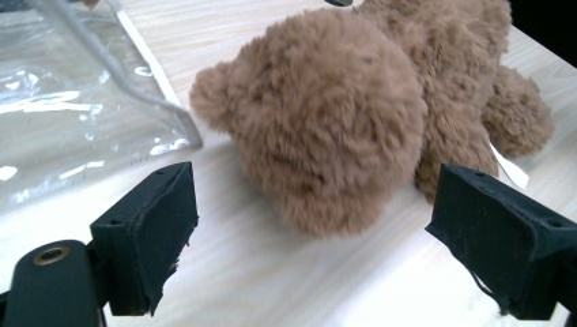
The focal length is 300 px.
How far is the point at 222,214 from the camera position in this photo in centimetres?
22.1

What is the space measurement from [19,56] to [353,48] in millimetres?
306

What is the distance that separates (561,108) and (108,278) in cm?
50.2

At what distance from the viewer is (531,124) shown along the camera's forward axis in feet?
0.91

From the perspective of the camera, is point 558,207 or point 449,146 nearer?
point 449,146

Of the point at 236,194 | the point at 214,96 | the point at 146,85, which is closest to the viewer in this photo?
the point at 214,96

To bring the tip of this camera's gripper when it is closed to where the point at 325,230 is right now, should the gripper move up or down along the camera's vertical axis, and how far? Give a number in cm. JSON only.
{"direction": "down", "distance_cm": 2.9}

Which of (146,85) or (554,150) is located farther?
(554,150)

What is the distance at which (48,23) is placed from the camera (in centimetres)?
29.8

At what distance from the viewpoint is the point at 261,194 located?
0.24 m

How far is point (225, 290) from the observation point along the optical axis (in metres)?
0.19

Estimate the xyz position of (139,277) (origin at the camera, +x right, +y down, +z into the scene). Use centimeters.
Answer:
(-3.4, 2.6, 6.7)

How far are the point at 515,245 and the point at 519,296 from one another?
0.43 inches

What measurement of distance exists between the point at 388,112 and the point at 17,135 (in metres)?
0.27

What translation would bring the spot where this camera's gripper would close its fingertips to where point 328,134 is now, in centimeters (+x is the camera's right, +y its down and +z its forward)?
(1.0, -2.2, 3.2)

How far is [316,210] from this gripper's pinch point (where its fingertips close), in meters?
0.05

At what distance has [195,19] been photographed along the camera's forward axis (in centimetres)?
34.1

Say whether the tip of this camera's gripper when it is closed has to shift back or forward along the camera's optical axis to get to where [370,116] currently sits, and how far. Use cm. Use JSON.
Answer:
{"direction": "forward", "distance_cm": 3.4}

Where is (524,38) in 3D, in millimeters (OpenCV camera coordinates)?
(367, -194, 456)

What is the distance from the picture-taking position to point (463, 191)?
0.08 m

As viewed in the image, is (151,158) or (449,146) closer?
(449,146)

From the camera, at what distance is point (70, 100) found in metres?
0.25

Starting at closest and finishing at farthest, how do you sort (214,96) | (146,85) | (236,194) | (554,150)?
(214,96), (236,194), (146,85), (554,150)

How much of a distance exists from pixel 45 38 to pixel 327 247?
33.0cm

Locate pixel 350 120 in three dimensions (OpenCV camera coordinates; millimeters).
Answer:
(30, -21, 145)

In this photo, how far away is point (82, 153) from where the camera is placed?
0.23 m

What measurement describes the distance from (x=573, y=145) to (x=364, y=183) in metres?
0.34
